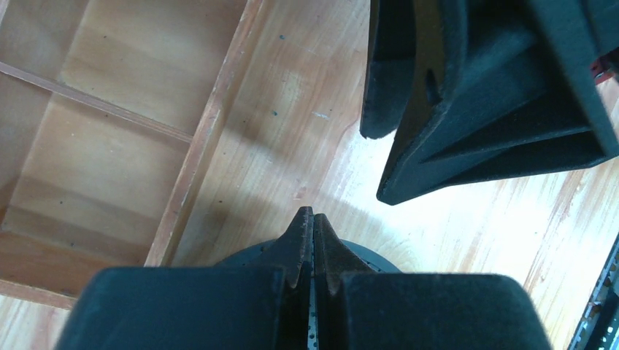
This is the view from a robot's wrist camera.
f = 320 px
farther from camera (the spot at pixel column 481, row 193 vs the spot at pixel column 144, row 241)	The spot at pixel column 481, row 193.
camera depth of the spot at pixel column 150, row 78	17.4 centimeters.
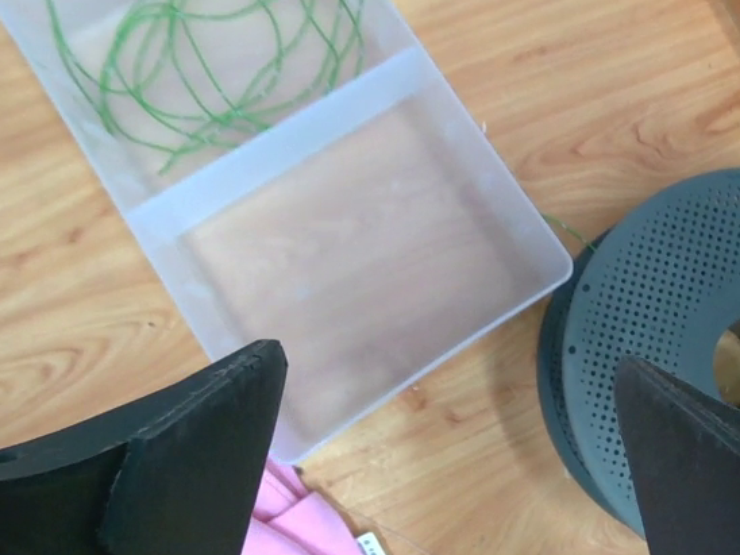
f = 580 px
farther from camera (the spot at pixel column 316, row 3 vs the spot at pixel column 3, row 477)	The spot at pixel column 316, row 3.
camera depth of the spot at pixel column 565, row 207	33.8 centimeters.
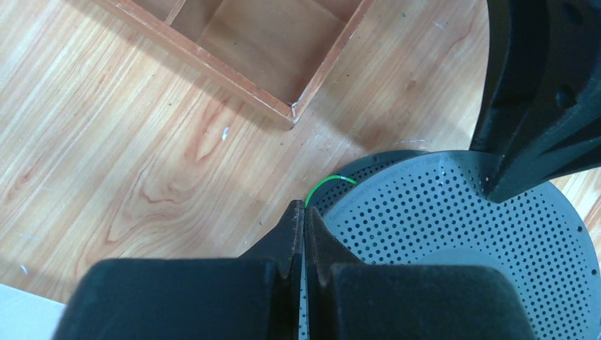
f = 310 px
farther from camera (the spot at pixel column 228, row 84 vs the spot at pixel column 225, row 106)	The spot at pixel column 225, row 106.
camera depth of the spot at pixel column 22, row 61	20.0 centimeters.
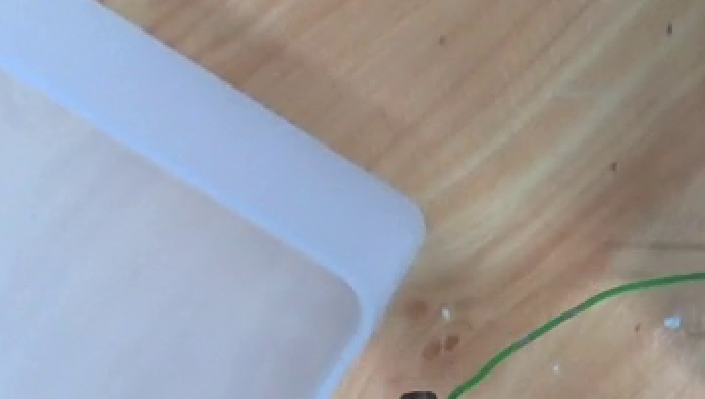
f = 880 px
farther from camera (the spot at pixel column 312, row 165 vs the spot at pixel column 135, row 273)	The spot at pixel column 135, row 273.
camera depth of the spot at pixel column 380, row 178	19.9 centimeters.
